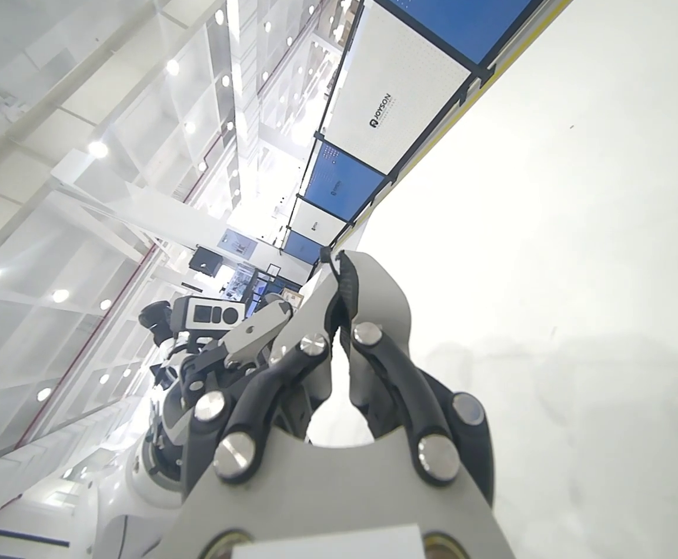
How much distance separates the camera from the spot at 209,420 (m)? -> About 0.070 m.
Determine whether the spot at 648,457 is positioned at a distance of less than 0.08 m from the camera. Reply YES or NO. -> NO.
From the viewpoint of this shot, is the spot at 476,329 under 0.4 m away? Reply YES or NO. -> YES.
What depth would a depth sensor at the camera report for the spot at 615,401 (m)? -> About 0.119 m.
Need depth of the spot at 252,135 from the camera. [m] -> About 5.751 m.
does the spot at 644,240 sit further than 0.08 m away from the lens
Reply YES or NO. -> YES.
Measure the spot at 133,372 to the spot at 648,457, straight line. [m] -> About 7.470 m.
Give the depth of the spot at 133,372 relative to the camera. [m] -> About 5.783 m.
